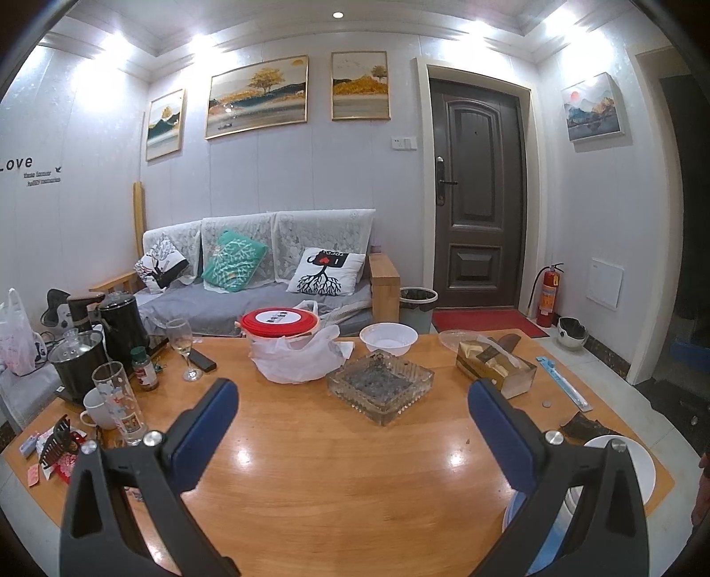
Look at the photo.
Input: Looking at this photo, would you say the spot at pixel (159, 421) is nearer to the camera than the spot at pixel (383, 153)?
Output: Yep.
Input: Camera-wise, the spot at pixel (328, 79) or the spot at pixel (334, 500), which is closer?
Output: The spot at pixel (334, 500).
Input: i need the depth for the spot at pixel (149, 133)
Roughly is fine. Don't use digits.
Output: One hundred fifty-one centimetres.
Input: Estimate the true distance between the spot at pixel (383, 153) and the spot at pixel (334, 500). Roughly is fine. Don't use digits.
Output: One hundred eighty-eight centimetres.
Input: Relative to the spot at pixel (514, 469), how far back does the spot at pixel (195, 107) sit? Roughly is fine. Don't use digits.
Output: One hundred forty-two centimetres.
